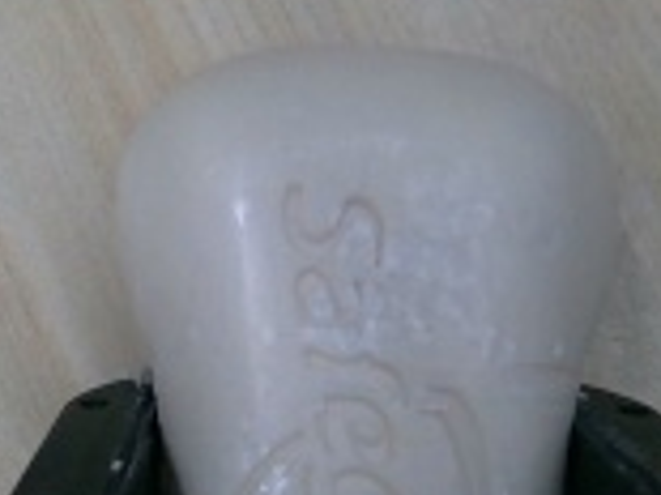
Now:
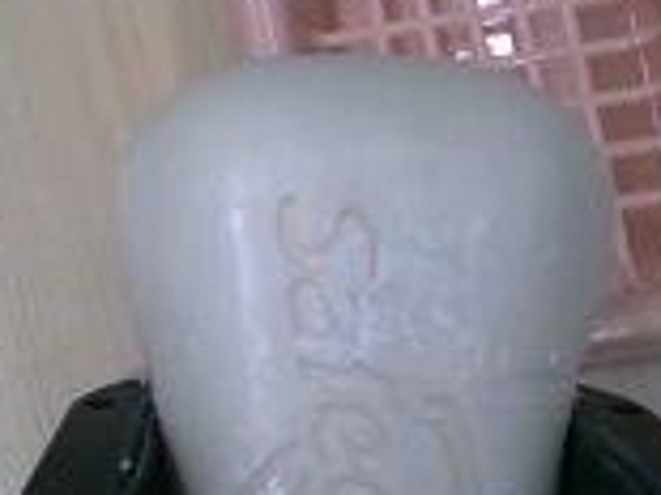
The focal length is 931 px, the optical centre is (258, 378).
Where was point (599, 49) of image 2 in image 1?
out of view
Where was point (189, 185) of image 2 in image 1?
moved
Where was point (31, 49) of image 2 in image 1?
out of view
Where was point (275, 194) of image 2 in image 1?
moved
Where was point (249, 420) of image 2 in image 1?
moved
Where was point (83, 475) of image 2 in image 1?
on the gripper
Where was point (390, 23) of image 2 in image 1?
out of view
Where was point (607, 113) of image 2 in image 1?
out of view
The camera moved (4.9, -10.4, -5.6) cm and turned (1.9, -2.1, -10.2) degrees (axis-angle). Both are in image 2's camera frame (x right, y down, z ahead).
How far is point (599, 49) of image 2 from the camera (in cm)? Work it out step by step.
In image 1: out of view, so can't triangulate
Estimated depth ~ 17.0 cm
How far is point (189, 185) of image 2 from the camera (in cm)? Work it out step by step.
In image 1: it moved, so can't triangulate
Estimated depth ~ 7.5 cm
